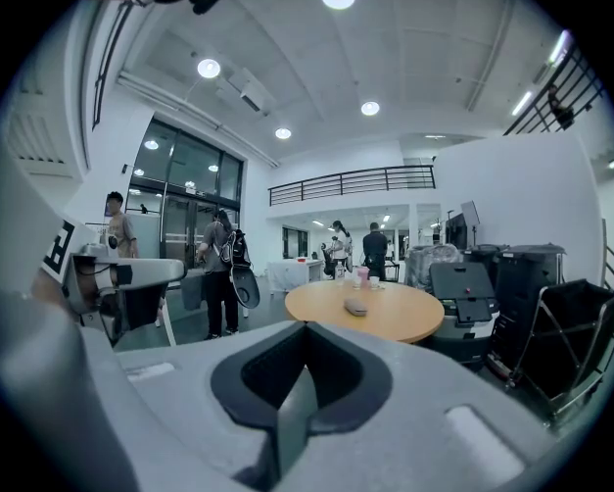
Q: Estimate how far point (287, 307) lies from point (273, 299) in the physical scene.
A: ~2.53 meters
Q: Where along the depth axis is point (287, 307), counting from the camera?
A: ~0.76 meters
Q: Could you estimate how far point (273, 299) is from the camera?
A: ~3.07 meters
